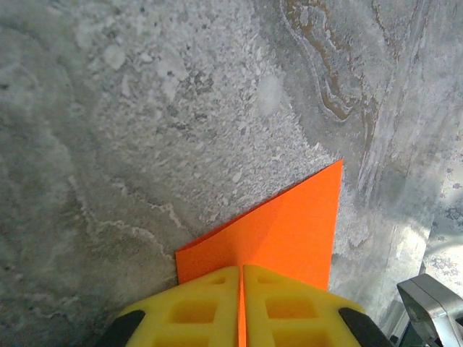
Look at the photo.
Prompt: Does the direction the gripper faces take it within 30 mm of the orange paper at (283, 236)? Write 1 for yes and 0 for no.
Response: 1

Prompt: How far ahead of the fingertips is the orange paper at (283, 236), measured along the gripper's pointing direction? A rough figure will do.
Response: 21 mm.

